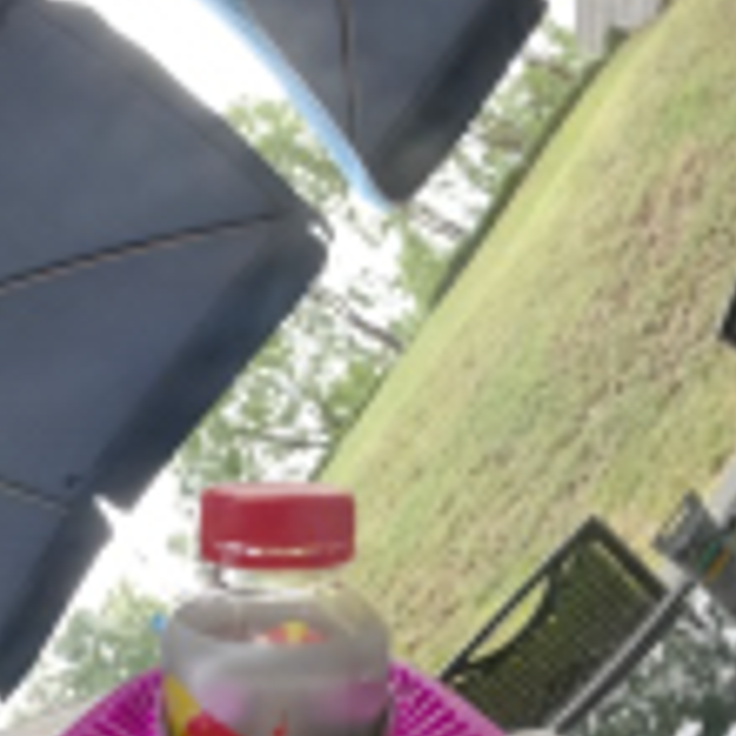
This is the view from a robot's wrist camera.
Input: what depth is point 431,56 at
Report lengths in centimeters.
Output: 192.3 centimeters, roughly.
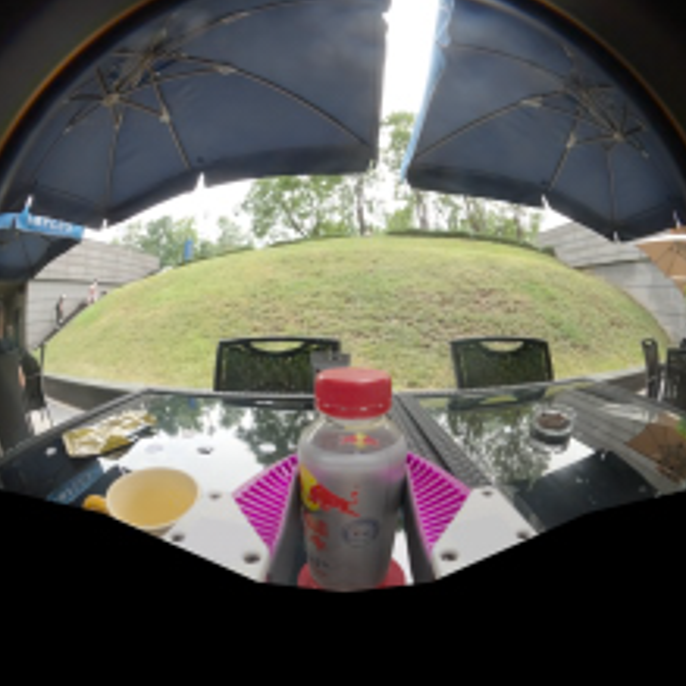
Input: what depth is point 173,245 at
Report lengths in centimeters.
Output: 422.7 centimeters, roughly.
